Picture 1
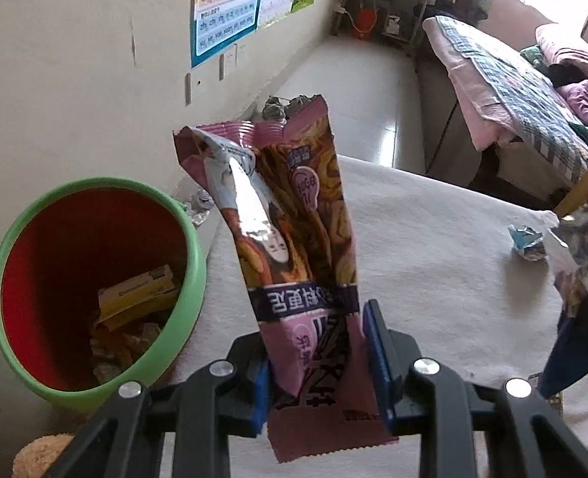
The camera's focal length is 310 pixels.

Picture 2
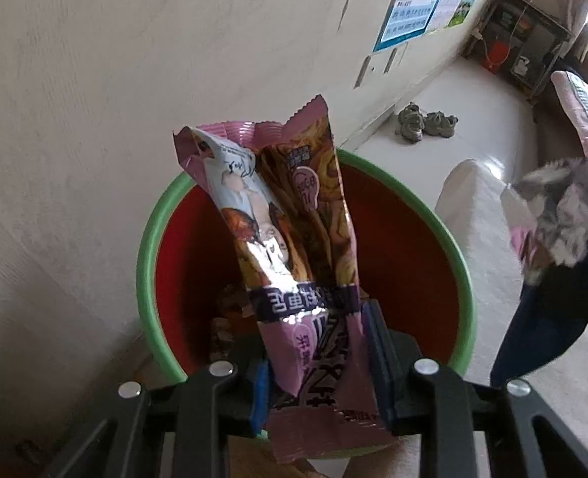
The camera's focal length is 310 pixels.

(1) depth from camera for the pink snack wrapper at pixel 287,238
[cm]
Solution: Roughly 10.2 cm from the viewpoint.
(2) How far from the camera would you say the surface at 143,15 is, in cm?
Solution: Roughly 17.7 cm.
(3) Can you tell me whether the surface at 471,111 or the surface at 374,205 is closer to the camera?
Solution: Should be the surface at 374,205.
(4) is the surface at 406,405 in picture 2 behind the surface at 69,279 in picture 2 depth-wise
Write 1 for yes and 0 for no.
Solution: 0
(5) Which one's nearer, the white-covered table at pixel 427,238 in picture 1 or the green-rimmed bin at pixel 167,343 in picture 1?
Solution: The green-rimmed bin, it seems.
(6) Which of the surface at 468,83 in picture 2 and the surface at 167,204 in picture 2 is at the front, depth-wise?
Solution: The surface at 167,204 in picture 2 is closer to the camera.
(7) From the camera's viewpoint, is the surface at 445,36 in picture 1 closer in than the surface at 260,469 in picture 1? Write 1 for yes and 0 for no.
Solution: 0
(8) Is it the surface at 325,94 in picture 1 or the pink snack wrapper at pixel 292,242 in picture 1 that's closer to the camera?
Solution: The pink snack wrapper at pixel 292,242 in picture 1 is the nearer one.
